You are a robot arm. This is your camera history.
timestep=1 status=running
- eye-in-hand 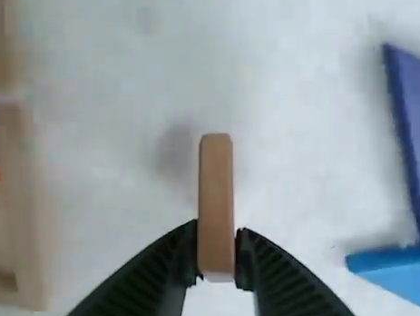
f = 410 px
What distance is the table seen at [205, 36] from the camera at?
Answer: About 4.2 in.
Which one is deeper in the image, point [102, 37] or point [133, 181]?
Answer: Point [133, 181].
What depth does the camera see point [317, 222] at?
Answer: About 5.4 in.
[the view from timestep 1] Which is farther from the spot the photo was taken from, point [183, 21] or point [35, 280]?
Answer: Point [35, 280].
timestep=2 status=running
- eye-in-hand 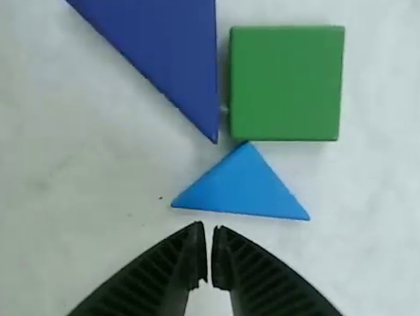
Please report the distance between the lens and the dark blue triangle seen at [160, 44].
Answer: About 5.3 in.
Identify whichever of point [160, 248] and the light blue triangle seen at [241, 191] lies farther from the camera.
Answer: The light blue triangle seen at [241, 191].
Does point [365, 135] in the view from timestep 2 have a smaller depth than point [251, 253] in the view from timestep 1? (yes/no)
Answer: No.
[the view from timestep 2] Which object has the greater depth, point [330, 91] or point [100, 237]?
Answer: Point [100, 237].
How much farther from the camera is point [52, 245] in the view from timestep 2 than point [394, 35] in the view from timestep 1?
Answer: 2.0 in.
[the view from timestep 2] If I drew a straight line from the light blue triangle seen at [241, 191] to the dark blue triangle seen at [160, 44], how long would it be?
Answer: About 2.1 in.
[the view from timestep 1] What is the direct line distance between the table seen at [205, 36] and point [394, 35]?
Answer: About 1.9 in.
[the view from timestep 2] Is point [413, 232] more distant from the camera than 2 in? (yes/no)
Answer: Yes.
